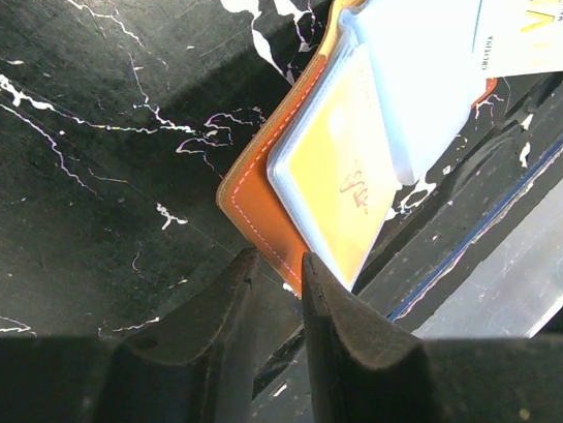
Input: Estimate the camera's range to the spot at <102, 198>. In cm, please. Round it. Number only.
Output: 15
Input: Determine whether the spot at <536, 422> is located at a distance greater than 2 cm from the camera. Write 1 for yes and 0 for no.
Output: 1
Input: Find the distance between the whitish VIP card located at <551, 2> and the camera. In cm, please. Round it. Number only.
Output: 17
Input: which one closer to camera, the spot at <555, 58> or the spot at <501, 231>?
Output: spot at <555, 58>
Input: Which has the larger distance to the camera, the spot at <378, 346> or the spot at <58, 177>?
Output: spot at <58, 177>
Input: I'd like the distance from the camera to the spot at <276, 146>. In cm, please. Round it. Number only.
Output: 13
Input: What distance is there between the whitish VIP card located at <551, 2> and the spot at <555, 58> in cm? Round it. Number only.
Output: 3
Input: So how far is the spot at <536, 422> from the spot at <58, 177> in cm? Round it. Number only.
Output: 14
